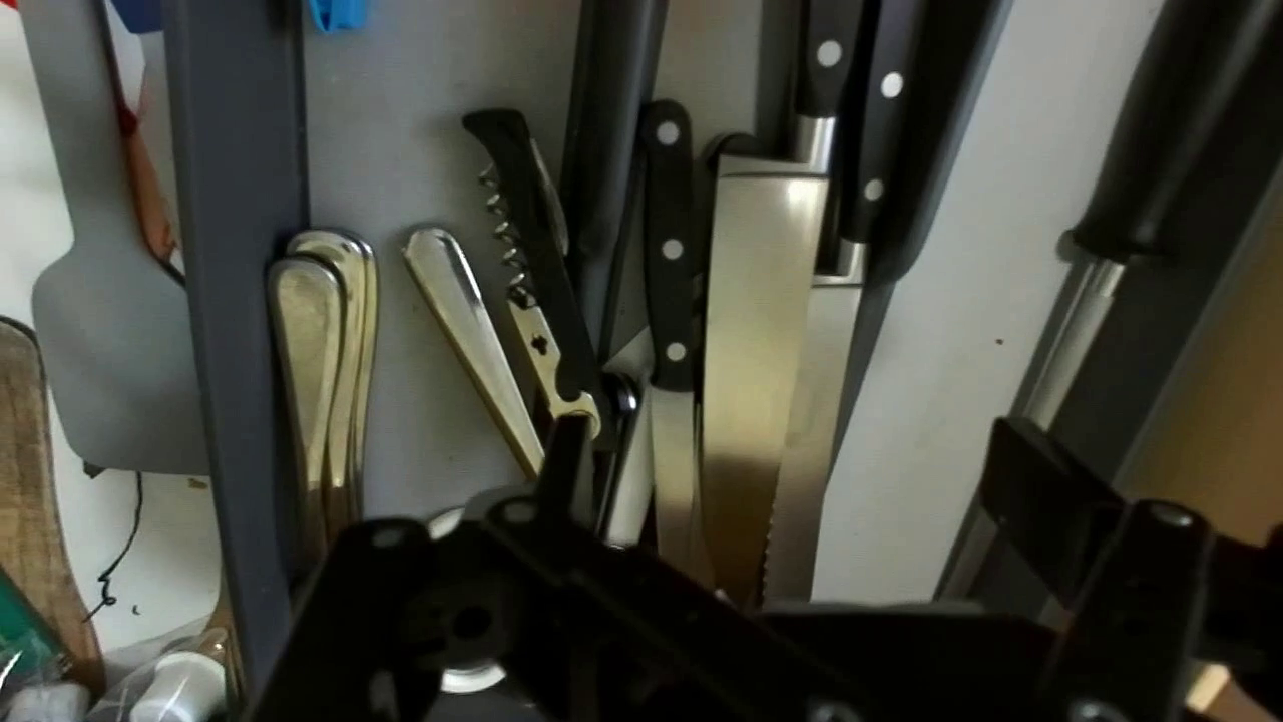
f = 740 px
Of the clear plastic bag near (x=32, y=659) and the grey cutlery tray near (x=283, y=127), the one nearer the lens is the grey cutlery tray.
